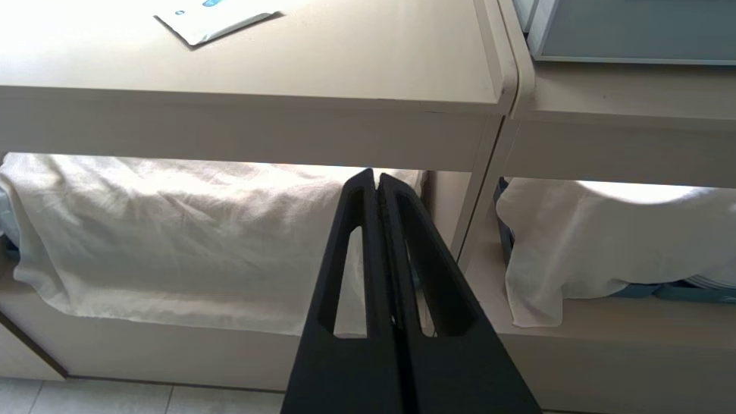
Q: For this image, determine the depth of point 455,192. Reply in plain English.
A: Depth: 66.5 cm.
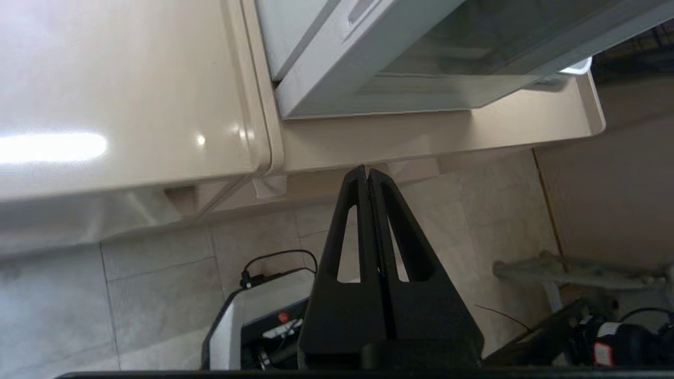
Q: For this image, determine the depth of point 181,205. Reply in plain English.
A: Depth: 81.4 cm.
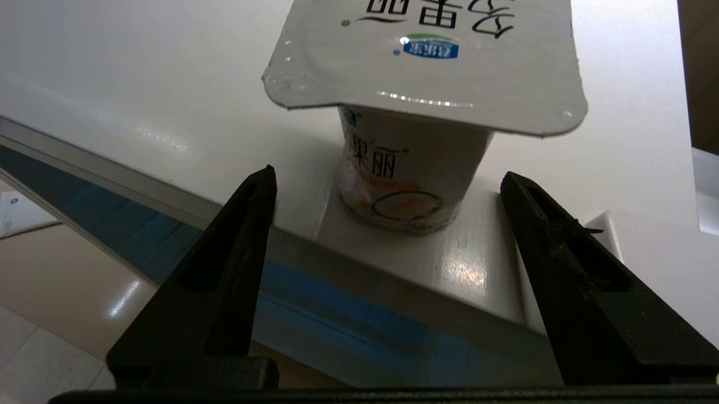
Q: For this image, determine the depth of point 126,187. Reply in plain English.
A: Depth: 13.6 cm.
